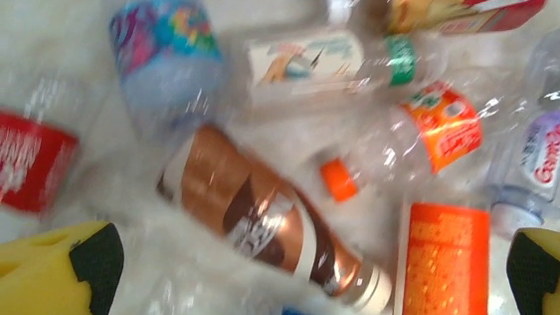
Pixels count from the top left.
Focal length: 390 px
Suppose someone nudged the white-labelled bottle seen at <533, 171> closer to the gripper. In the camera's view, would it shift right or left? left
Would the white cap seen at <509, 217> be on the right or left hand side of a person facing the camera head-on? left
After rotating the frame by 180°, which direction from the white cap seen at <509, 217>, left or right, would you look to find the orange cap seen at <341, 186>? right
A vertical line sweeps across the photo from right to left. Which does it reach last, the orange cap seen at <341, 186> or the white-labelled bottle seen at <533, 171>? the orange cap
